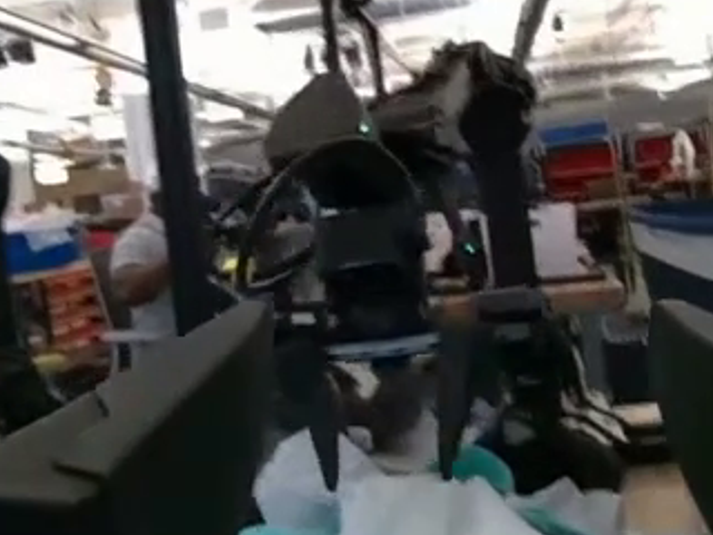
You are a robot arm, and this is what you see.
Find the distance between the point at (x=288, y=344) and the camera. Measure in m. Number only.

0.41

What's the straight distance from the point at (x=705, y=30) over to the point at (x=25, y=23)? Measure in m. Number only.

5.22

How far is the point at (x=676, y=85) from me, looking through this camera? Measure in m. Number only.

5.43

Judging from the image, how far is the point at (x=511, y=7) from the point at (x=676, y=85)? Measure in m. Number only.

1.43

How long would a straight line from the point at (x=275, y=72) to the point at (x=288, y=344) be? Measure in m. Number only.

5.56

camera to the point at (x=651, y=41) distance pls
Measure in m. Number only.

5.50

